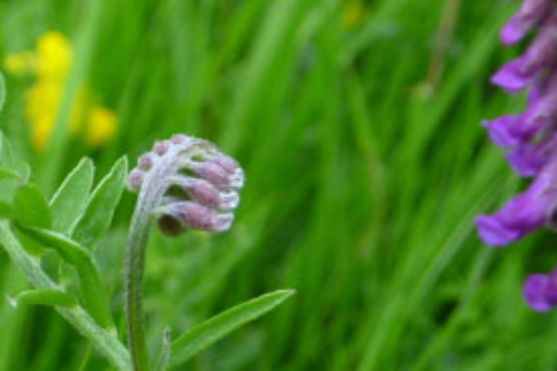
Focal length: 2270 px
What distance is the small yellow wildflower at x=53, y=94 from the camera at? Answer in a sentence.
In camera coordinates, the small yellow wildflower at x=53, y=94 has a depth of 36 cm.
